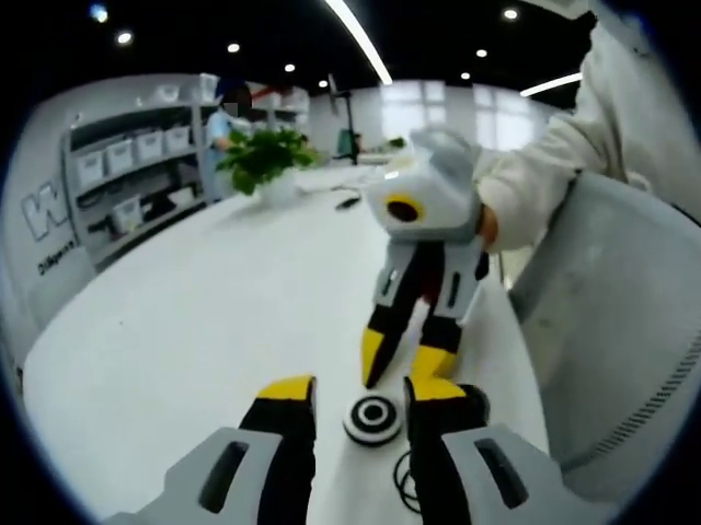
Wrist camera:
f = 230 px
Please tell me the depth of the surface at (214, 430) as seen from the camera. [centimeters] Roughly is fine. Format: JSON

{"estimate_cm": 13}

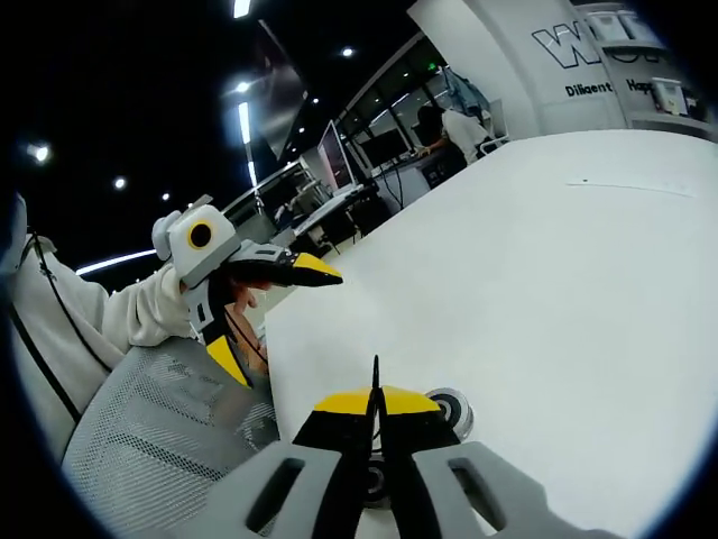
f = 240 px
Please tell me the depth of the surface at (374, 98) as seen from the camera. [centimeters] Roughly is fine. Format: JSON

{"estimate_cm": 350}

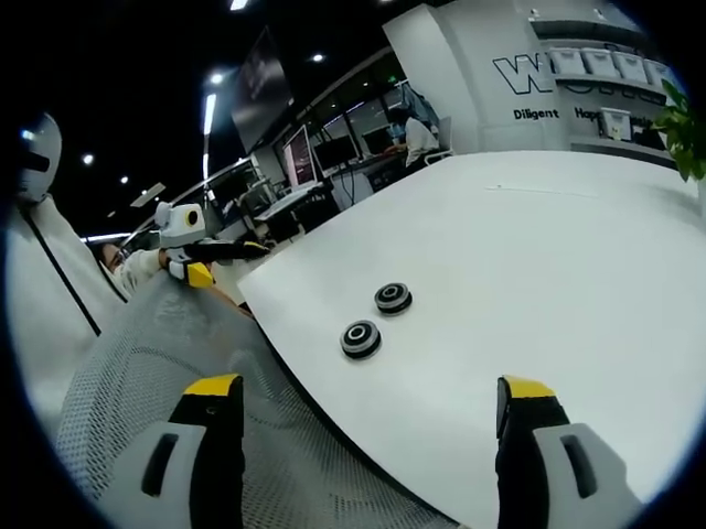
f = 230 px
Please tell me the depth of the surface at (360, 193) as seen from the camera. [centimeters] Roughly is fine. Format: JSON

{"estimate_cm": 232}

